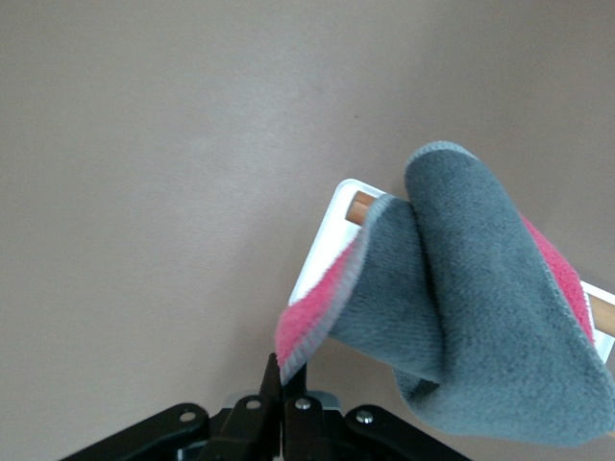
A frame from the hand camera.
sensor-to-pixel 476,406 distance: 0.131 m
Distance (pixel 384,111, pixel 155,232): 0.184 m
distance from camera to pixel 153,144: 0.256 m
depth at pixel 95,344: 0.252 m
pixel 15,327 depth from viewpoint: 0.247 m
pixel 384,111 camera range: 0.270 m
